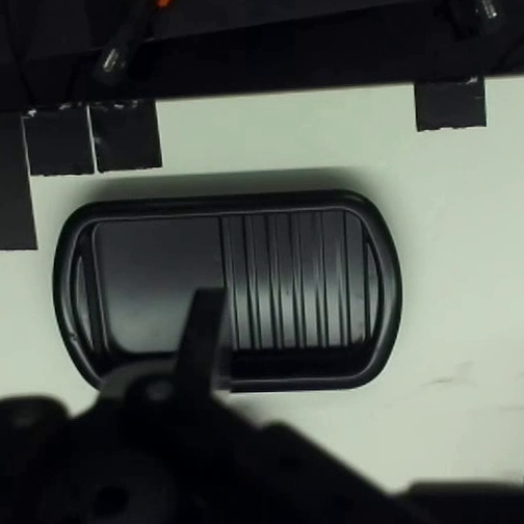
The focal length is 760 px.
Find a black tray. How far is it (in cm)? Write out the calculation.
Pixel: (159, 270)
Edge pixels: (54, 303), (402, 286)
Size in pixels = √((402 − 54)² + (303 − 286)²) = 348 px
Real size ≈ 26.3 cm
Distance = focal length × real size ÷ size in pixels = 760 × 26.3 ÷ 348 = 57.4 cm
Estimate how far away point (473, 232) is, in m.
0.568
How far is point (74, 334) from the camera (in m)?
0.588
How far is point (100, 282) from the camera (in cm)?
59.4
